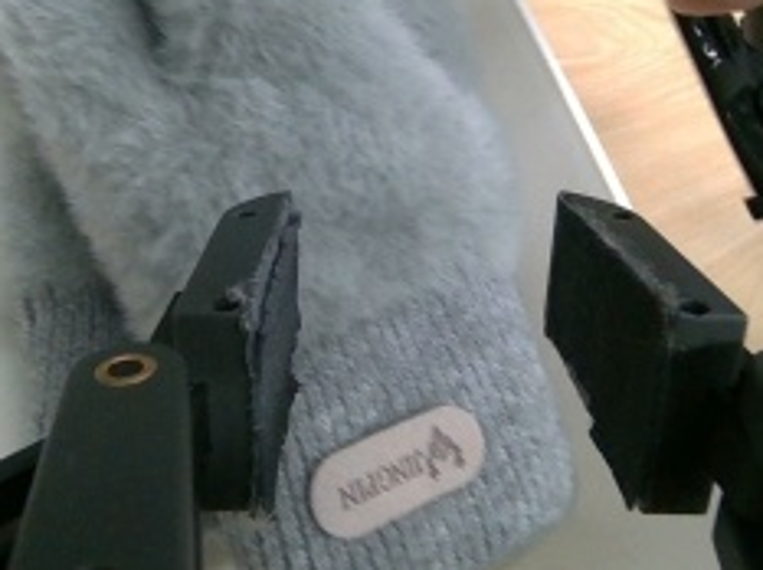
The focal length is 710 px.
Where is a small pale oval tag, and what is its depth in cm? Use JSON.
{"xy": [417, 460], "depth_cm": 14.7}
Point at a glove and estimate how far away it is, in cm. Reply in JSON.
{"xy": [221, 21], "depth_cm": 15.1}
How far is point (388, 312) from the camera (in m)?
0.152
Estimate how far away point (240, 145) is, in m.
0.152
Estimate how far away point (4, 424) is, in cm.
16.3
